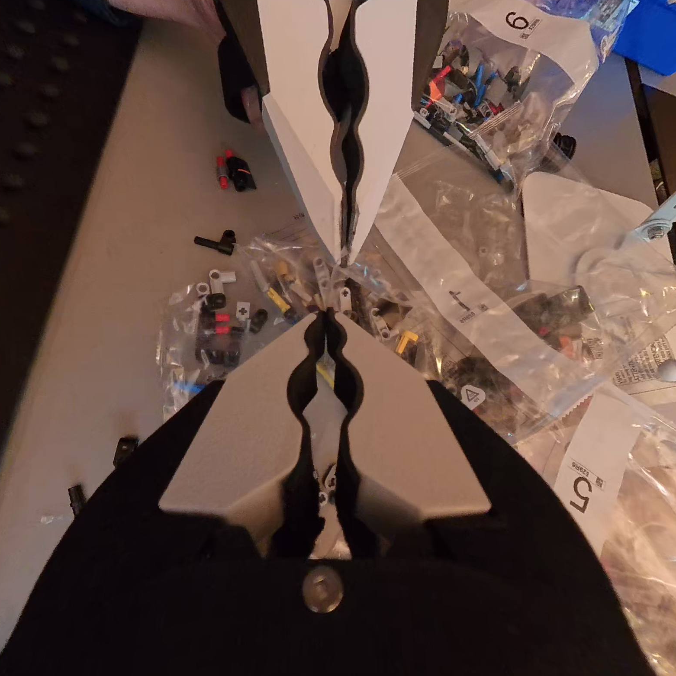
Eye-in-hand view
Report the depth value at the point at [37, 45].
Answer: 210 mm
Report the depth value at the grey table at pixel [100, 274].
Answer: 203 mm
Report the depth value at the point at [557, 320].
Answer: 265 mm
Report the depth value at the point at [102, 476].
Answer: 174 mm
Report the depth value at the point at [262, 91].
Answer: 126 mm
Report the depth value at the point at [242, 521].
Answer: 63 mm
